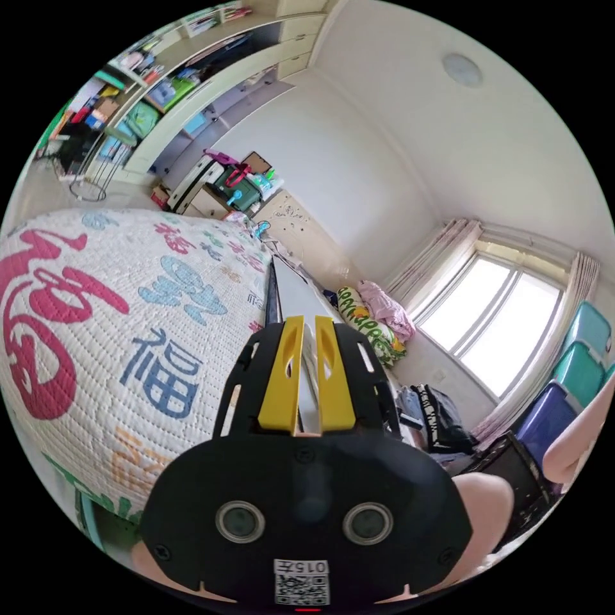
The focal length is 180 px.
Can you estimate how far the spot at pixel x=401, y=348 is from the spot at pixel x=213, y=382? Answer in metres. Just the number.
2.16
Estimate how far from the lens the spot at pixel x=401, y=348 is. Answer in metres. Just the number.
1.95
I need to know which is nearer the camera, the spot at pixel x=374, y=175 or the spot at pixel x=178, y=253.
spot at pixel x=178, y=253
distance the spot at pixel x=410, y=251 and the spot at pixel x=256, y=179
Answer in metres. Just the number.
2.79
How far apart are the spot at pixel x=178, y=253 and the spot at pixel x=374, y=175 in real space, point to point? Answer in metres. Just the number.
3.17
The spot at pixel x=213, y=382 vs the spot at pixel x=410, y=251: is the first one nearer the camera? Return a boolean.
True
